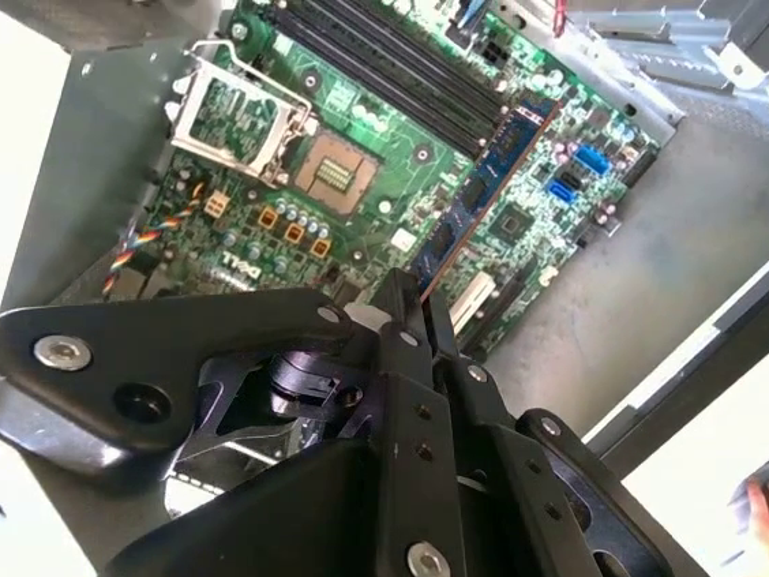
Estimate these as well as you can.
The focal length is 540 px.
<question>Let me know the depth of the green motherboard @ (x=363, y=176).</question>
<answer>About 0.323 meters.</answer>
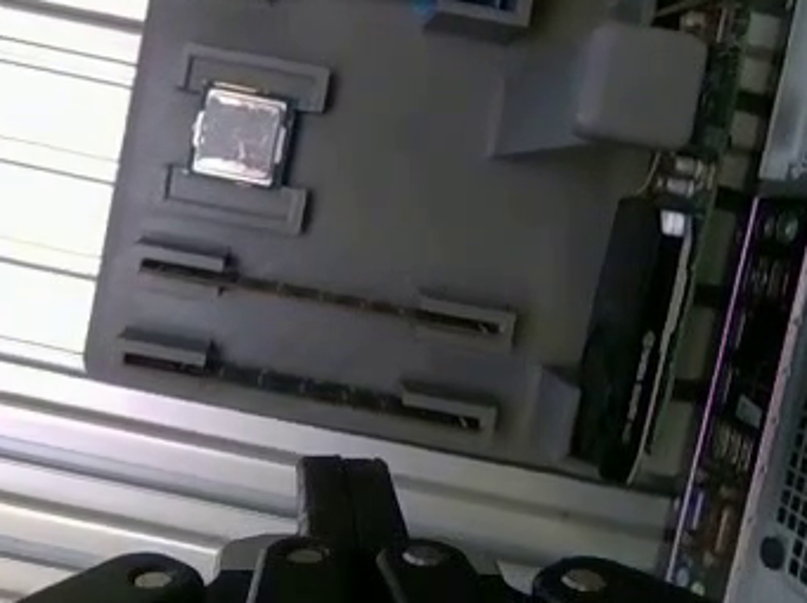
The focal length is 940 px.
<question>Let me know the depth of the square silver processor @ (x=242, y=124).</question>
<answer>About 0.355 meters.</answer>
